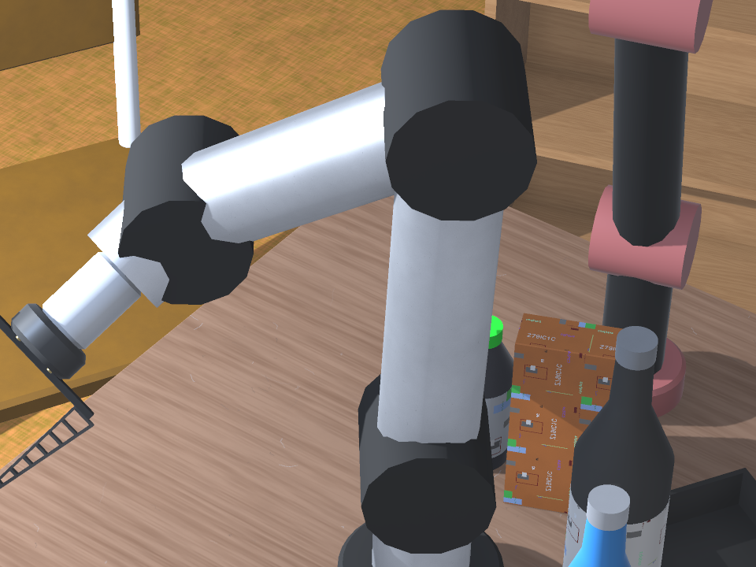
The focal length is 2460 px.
### what depth is the point at (523, 66) at
[A] 273 centimetres
[B] 171 centimetres
[C] 108 centimetres
[B] 171 centimetres

### how far away is the bottle at (626, 454) from the box at (554, 405)
[A] 9 centimetres
[B] 19 centimetres
[C] 13 centimetres
[D] 27 centimetres
[B] 19 centimetres

### The point at (283, 243) and the box at (554, 405): which one is nearer to the camera?
[A] the box at (554, 405)
[B] the point at (283, 243)
[A] the box at (554, 405)

